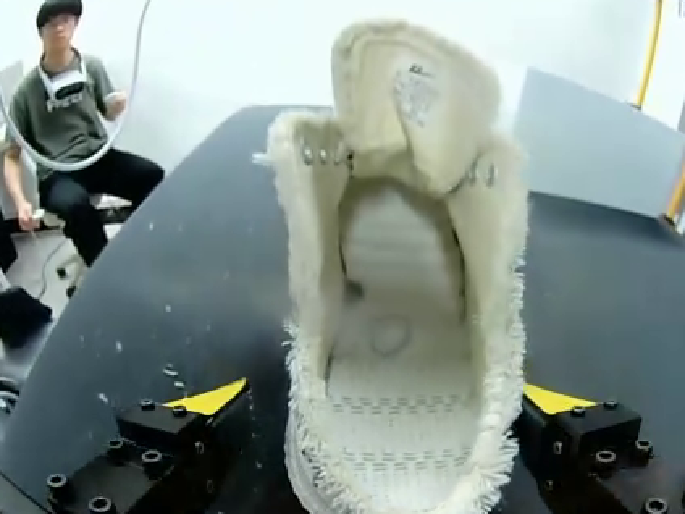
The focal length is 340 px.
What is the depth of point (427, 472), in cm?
10.4
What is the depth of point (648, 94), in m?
1.357
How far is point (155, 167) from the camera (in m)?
1.005
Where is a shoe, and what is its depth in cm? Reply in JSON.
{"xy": [398, 369], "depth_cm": 14.2}
